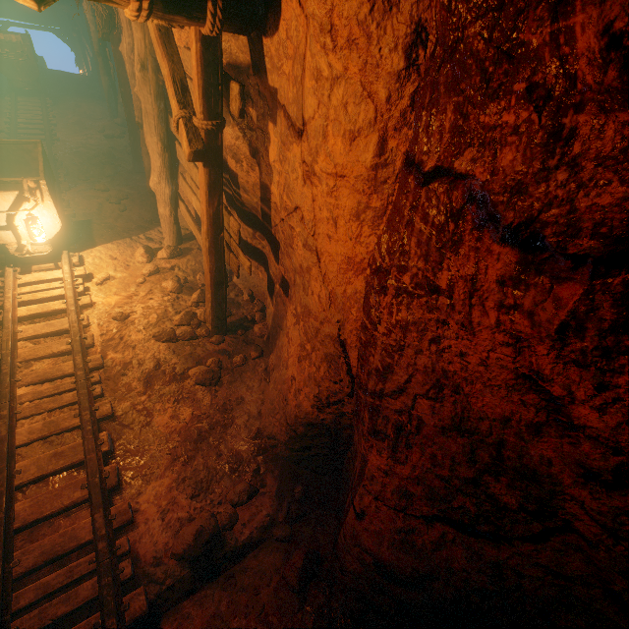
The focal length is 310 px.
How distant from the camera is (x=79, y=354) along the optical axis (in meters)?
4.08

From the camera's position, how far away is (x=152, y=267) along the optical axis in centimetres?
567

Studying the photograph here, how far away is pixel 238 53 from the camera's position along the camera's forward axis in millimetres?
2984

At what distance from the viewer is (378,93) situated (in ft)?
5.63

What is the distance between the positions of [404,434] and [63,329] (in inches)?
188

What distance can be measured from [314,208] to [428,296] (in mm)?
1438

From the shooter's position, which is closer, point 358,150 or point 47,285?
point 358,150

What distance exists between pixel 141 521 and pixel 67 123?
12092mm

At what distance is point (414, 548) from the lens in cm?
224

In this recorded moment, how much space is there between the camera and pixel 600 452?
1.24m

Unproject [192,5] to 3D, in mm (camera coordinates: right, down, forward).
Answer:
(-821, -2073, 2109)

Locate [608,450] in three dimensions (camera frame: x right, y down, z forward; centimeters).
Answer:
(113, 52, 121)

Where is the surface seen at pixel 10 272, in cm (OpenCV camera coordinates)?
(-467, -64, 483)

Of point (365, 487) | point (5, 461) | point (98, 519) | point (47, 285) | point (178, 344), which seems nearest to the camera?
point (365, 487)

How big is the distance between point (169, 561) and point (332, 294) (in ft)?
9.67

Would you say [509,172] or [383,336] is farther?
[383,336]

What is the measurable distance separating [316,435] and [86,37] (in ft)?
76.1

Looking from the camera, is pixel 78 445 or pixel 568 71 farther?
pixel 78 445

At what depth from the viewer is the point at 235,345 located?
4863 mm

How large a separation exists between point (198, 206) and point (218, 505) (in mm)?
3987

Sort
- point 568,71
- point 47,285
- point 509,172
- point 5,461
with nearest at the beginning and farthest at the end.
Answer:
point 568,71 < point 509,172 < point 5,461 < point 47,285

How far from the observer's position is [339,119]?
1.98 m

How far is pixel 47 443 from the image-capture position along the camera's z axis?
340cm
